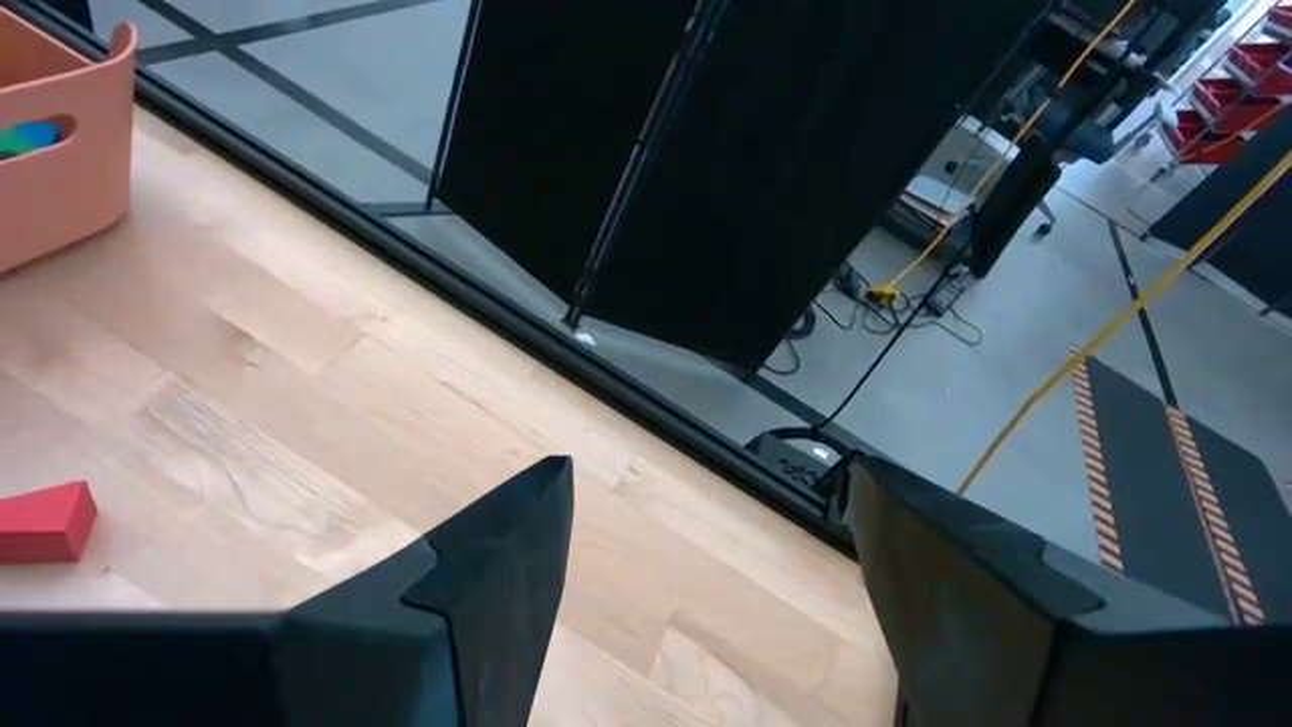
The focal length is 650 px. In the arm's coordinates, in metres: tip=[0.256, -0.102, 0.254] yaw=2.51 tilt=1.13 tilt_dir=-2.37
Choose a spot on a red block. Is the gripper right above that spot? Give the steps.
Red block: at (47, 515)
Spot straight below the gripper: below the image
Offset right in the image ≈ -0.204 m
Offset up in the image ≈ 0.080 m
Image right, in the arm's axes = (cos(yaw), sin(yaw)) = (cos(2.51), sin(2.51)) = (-0.807, 0.590)
Image up, in the arm's axes = (-sin(yaw), cos(yaw)) = (-0.590, -0.807)
Move = offset right × image right + offset up × image up = -0.204 × (-0.807, 0.590) + 0.080 × (-0.590, -0.807) = (0.117, -0.185) m
Target = tip + move = (0.256, -0.102) + (0.117, -0.185) = (0.373, -0.287) m
Distance to move = √(0.117² + (-0.185)²) = 0.219 m
Lined up (within 0.02 m)? 0.219 ≥ 0.02, so no
